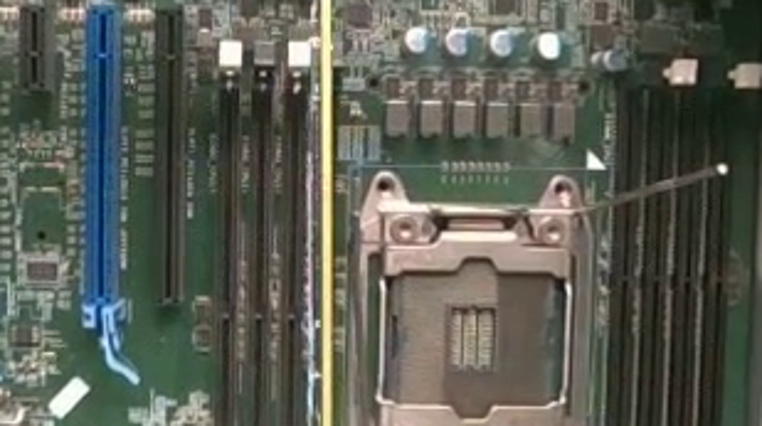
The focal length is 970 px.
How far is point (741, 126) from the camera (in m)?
0.311
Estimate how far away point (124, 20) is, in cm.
30.3
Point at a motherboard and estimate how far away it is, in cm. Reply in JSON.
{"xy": [257, 171], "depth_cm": 30.5}
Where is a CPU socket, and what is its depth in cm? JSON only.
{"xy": [472, 294], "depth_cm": 30.8}
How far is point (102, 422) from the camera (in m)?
0.309
